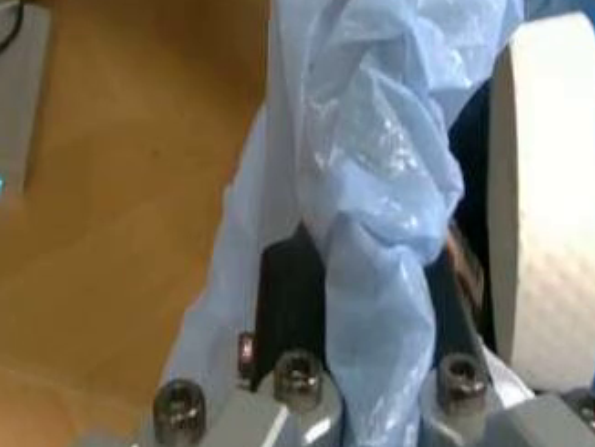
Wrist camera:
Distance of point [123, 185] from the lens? 101.1 centimeters
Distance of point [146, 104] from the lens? 109.0 centimeters
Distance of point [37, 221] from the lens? 92.4 centimeters
